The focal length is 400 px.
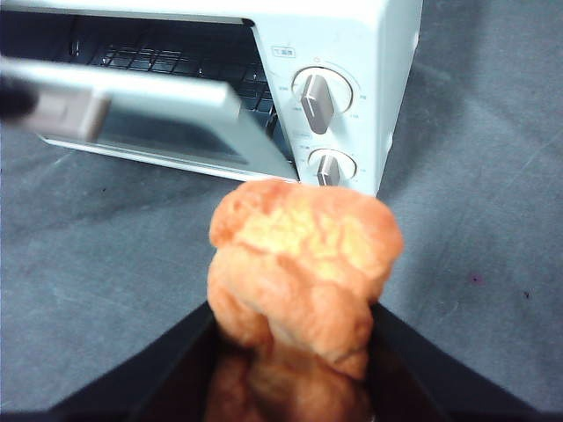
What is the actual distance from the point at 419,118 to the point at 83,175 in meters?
0.371

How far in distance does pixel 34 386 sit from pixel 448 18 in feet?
1.866

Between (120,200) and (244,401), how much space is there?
376 millimetres

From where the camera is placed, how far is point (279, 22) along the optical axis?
0.203 m

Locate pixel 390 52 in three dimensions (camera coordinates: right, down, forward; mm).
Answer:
(59, -91, 230)

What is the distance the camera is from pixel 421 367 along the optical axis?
79 millimetres

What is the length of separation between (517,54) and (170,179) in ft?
1.297

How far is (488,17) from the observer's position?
0.461 metres

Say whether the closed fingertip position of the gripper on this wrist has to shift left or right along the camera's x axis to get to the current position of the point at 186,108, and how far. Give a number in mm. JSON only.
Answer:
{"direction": "left", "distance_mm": 60}

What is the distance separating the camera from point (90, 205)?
0.424m

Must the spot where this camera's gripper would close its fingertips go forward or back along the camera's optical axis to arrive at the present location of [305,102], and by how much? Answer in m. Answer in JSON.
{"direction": "forward", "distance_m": 0.098}

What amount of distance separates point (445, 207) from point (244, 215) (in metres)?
0.301

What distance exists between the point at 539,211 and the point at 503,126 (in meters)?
0.095

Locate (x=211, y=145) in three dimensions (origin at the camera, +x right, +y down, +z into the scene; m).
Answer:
(-0.067, -0.056, 0.348)

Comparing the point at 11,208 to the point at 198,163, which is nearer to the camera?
the point at 198,163

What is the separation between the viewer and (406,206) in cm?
36.1

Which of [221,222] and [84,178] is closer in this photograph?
[221,222]

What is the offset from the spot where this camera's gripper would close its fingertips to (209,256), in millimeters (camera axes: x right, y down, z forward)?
(-75, 14, 247)

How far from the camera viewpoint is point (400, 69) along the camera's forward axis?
1.013ft

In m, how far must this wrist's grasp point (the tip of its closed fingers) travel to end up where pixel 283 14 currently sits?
0.147

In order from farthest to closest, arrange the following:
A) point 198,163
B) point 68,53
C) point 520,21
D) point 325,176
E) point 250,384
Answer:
1. point 520,21
2. point 68,53
3. point 198,163
4. point 325,176
5. point 250,384

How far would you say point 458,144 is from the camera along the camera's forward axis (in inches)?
15.12

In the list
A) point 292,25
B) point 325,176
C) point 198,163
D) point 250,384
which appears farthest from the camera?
point 198,163

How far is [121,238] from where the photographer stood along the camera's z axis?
0.396m

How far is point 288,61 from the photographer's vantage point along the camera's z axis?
0.224 metres

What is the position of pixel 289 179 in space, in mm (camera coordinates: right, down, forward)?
(1, -26, 348)
